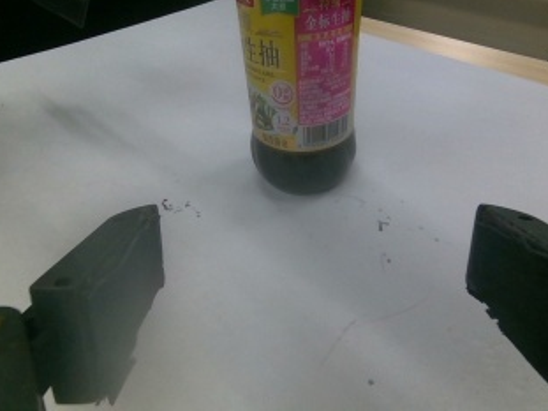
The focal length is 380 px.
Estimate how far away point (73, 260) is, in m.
0.072
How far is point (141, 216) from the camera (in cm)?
9.1
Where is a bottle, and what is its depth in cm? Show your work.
Location: (300, 85)
Edges: (249, 90), (355, 90)
Apparent size = 355 - 249 = 106 px
Real size ≈ 5.5 cm
Distance = focal length × real size / apparent size = 380 × 5.5 / 106 = 19.7 cm
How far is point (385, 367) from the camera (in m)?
0.150
